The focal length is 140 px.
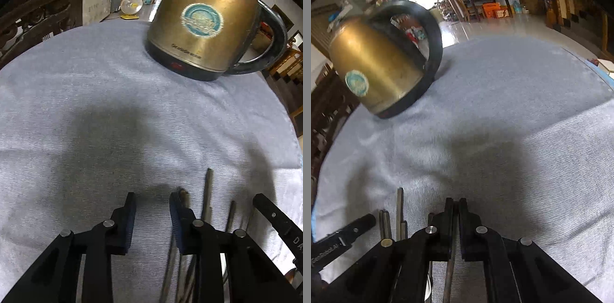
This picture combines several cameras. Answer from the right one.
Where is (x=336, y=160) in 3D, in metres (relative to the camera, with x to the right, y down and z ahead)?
(-0.325, 0.013, 0.266)

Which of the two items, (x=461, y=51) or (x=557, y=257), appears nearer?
(x=557, y=257)

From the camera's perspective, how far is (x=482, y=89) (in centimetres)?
18.0

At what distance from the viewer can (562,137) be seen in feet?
0.385

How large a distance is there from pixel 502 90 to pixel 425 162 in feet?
0.428

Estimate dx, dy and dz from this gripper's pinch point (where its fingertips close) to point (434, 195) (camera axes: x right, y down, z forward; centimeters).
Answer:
(-2.1, -0.5, 1.0)

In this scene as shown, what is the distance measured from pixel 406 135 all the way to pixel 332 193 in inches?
9.71

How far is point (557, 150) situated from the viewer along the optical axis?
0.114 m

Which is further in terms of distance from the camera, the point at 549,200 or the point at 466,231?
the point at 549,200

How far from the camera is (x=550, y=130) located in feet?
0.408

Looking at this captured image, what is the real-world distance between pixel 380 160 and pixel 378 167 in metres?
0.011

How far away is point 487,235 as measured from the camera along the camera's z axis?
70 mm

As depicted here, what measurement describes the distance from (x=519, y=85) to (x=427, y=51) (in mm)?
144

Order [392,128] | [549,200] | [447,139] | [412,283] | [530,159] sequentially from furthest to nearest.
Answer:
[392,128] > [447,139] > [530,159] > [549,200] > [412,283]

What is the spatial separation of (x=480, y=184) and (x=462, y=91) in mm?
133

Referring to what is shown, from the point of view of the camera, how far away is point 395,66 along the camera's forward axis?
0.165 meters

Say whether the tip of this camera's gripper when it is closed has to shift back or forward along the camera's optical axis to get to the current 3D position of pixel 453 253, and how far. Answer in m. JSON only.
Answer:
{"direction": "back", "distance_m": 0.025}

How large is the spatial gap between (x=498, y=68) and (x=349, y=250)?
38.0 cm

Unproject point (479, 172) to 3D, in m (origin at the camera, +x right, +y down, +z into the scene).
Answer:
(0.015, 0.020, 0.131)

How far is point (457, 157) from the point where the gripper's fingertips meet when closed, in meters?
0.047

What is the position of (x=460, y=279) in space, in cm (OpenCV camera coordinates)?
(0.1, 11.0, 8.8)

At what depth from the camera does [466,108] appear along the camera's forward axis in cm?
17.3

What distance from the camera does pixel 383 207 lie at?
15.0cm

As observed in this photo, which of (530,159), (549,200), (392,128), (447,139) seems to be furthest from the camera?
(392,128)

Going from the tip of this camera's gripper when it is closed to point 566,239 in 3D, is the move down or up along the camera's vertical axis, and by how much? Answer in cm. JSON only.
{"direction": "down", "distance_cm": 2.1}

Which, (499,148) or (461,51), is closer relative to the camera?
(499,148)

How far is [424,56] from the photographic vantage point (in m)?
0.187
